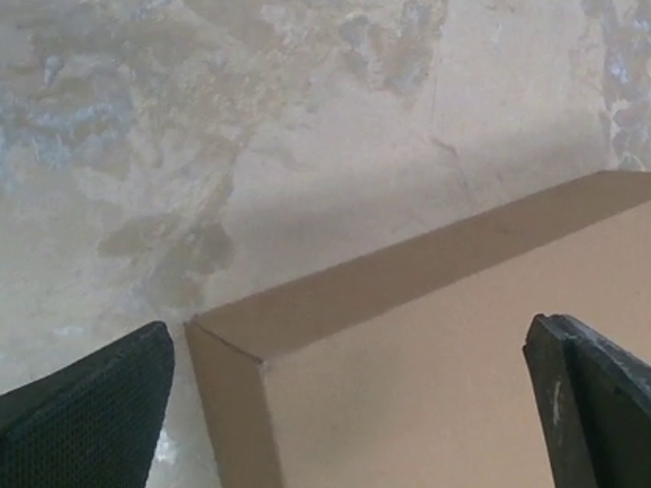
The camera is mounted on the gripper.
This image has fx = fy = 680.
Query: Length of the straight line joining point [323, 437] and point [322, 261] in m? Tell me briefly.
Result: ~0.083 m
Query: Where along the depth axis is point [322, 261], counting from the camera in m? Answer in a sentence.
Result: The camera is 0.284 m from point [322, 261].
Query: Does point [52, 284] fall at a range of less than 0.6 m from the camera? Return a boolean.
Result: True
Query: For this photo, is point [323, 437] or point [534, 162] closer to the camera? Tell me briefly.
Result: Point [323, 437], by the look of it.
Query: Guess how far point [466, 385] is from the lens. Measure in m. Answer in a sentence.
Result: I'd say 0.252 m.
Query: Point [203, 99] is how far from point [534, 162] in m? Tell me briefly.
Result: About 0.183 m, straight-line.
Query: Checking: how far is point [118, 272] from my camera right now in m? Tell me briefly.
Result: Roughly 0.240 m from the viewpoint.
